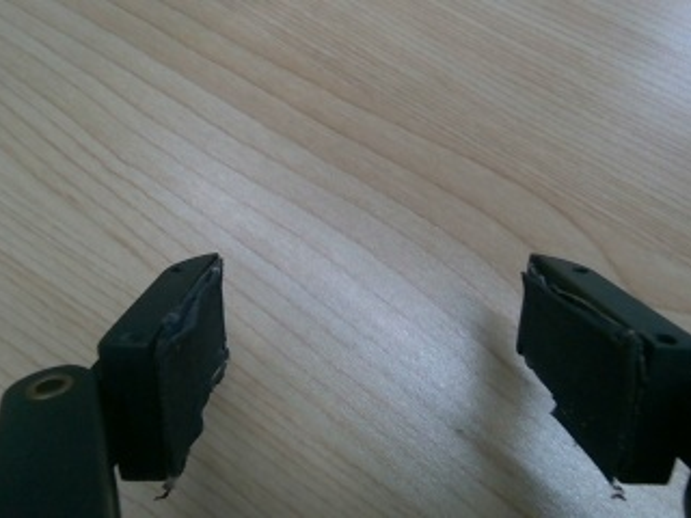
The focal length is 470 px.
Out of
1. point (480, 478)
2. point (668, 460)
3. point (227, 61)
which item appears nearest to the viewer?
point (668, 460)

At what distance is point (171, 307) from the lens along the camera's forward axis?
0.07 meters

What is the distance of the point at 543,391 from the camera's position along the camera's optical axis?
113 mm

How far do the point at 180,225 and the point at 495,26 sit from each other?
0.12 metres

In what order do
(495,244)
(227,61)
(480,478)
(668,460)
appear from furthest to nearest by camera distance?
(227,61) → (495,244) → (480,478) → (668,460)

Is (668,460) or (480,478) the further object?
(480,478)

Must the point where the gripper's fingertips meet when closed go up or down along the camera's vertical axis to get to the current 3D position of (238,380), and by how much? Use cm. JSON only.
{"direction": "down", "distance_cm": 2.4}

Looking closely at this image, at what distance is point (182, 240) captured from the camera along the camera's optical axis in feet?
0.43

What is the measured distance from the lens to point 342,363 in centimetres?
11.6

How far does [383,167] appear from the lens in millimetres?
138

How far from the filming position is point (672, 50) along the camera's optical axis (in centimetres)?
15.4

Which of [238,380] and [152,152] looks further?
[152,152]

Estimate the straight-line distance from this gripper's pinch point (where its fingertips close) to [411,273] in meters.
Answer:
0.02

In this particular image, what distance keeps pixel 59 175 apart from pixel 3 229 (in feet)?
0.07

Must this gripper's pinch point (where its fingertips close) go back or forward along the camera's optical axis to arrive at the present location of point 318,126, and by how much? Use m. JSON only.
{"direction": "forward", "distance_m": 0.032}

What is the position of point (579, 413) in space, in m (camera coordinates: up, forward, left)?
(-0.026, 0.079, -0.039)

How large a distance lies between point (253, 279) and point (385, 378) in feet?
0.14

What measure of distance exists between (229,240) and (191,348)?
5.9 centimetres

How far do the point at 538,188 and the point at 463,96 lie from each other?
0.04m

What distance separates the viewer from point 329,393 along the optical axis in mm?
113

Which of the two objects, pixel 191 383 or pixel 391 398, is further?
pixel 391 398

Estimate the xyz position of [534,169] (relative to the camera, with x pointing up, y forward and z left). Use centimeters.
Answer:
(2.6, 13.7, -5.5)

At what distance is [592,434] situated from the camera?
0.250 feet

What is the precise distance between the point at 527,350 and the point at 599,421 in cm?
3.7

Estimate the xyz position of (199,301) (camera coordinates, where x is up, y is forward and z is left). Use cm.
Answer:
(-0.7, 7.9, 2.5)

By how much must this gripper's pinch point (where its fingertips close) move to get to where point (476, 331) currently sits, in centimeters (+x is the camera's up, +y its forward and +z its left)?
(-1.2, 0.6, -2.7)

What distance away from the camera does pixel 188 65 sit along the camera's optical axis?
0.513 ft
